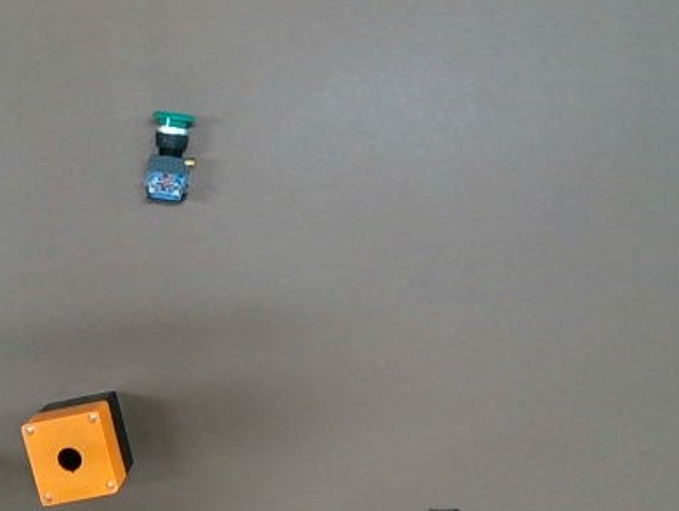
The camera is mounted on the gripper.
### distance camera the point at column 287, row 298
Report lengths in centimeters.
Roughly 63.4cm from the viewpoint.

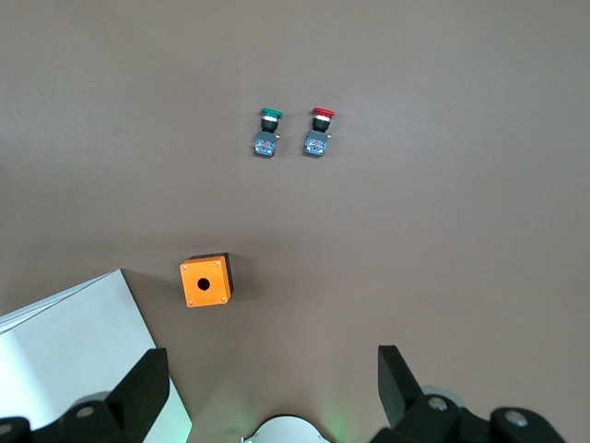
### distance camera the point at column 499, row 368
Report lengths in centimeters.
Roughly 69.5cm from the viewpoint.

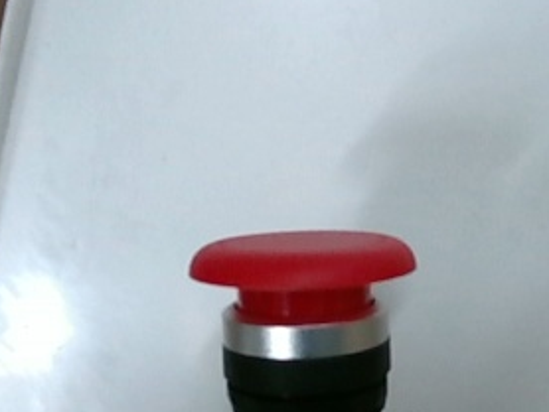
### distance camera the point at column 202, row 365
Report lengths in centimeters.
Roughly 19.6cm from the viewpoint.

